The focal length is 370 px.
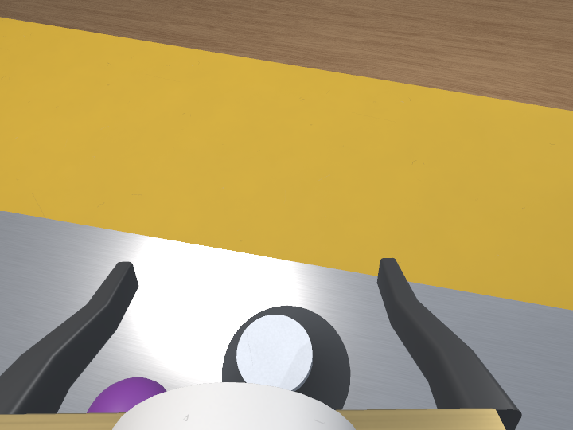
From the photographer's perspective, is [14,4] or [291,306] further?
[14,4]

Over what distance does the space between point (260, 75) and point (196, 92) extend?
9.0cm

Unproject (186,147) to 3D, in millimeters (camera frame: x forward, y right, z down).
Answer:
(456, -122, -82)

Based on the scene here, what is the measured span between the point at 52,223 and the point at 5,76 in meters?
0.29

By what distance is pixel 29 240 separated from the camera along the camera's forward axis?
0.41 metres

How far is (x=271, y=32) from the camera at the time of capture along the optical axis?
1808mm

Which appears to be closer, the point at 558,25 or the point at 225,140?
the point at 225,140

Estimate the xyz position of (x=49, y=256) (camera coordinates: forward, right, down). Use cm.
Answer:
(39.7, -25.1, 4.4)

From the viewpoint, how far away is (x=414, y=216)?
390 millimetres

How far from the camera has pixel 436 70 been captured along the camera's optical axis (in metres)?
1.61

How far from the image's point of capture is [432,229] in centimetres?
38.2

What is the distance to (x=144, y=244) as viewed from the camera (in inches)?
15.60

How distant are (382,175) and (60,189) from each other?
14.71 inches

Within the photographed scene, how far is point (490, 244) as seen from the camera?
0.37 meters

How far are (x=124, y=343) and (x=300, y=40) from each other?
171.6 cm

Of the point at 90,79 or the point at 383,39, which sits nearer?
the point at 90,79

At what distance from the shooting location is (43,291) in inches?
14.91
